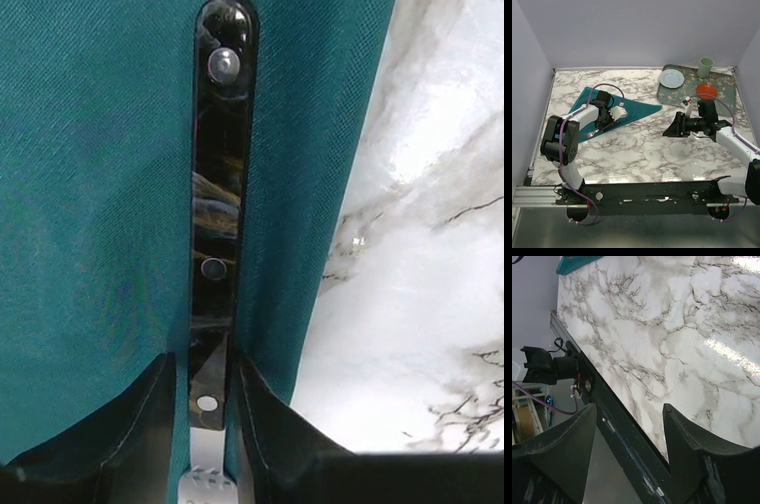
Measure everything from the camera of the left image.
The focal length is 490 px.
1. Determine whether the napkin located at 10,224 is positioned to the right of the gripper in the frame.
no
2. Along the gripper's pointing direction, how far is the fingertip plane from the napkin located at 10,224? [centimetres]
2.1 cm
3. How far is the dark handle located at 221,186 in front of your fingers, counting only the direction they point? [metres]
0.007 m
